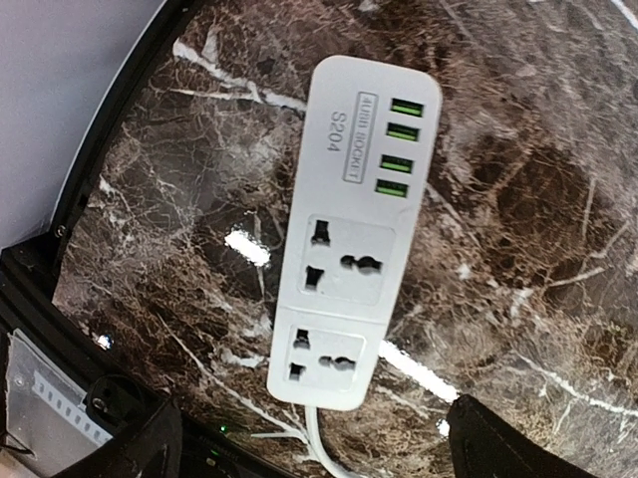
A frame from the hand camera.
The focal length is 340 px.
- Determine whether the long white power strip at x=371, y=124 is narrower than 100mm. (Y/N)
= Y.
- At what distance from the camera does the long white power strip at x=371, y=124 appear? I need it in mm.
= 119
